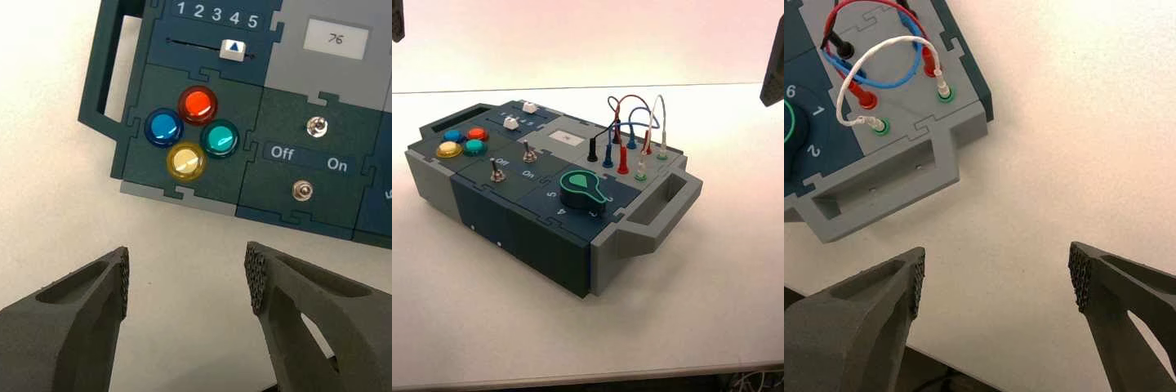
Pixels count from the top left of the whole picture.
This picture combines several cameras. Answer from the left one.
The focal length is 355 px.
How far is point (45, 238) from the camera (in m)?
0.390
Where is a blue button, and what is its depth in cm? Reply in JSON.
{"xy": [162, 129], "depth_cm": 28.3}
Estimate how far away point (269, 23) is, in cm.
28.3
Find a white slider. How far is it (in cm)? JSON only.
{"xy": [234, 50], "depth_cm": 27.1}
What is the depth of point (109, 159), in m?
0.381
